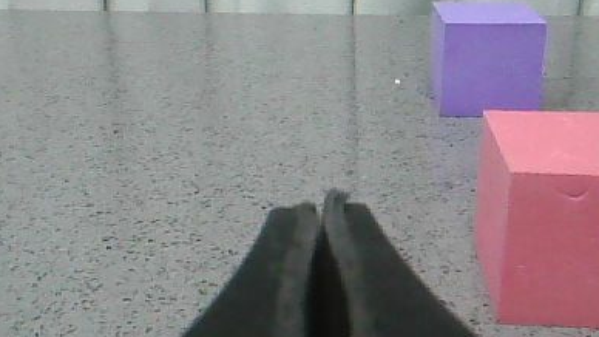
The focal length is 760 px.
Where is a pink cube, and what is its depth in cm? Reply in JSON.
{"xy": [582, 195], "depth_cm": 25.5}
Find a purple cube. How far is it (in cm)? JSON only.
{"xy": [490, 44], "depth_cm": 45.4}
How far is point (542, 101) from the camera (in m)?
0.49
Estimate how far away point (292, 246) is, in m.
0.10
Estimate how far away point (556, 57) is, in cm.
59.0
